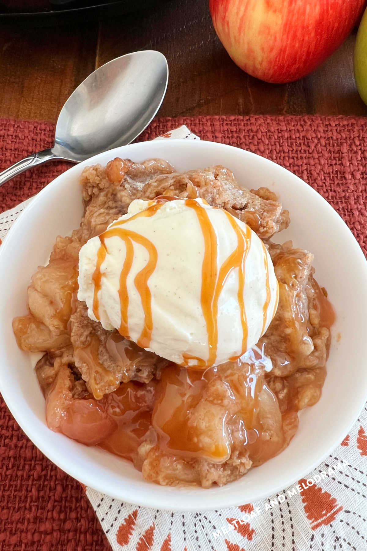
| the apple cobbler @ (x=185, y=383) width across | 11.2 centimetres. |
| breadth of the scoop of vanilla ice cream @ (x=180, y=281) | 6.2 centimetres. |
